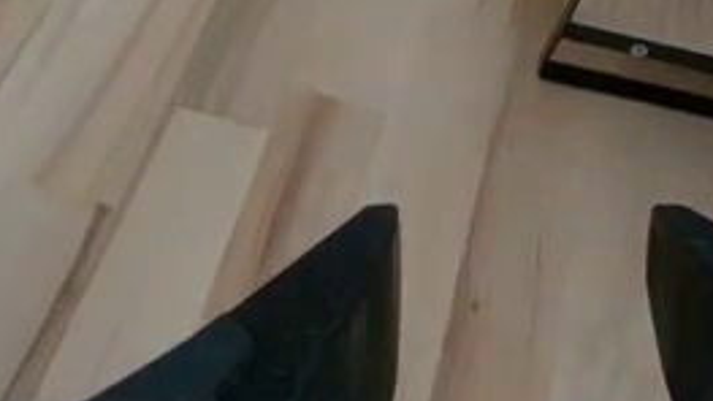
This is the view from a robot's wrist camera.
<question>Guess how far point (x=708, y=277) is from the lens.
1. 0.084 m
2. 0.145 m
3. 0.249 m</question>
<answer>1.</answer>
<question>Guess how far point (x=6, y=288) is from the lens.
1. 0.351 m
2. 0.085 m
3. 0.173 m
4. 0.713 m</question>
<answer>1.</answer>
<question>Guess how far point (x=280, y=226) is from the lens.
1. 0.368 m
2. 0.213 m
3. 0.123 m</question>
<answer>1.</answer>
